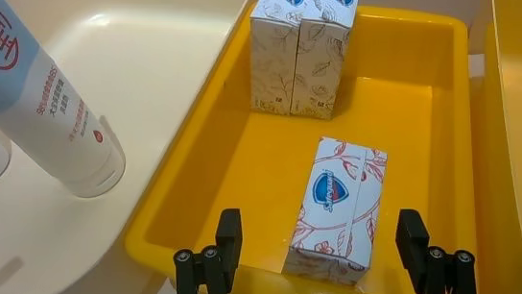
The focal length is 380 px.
Width of the lone carton please. I need it in inches. Leave out the unit. 1.3
What length does the lone carton have in inches? Leave out the unit. 2.6
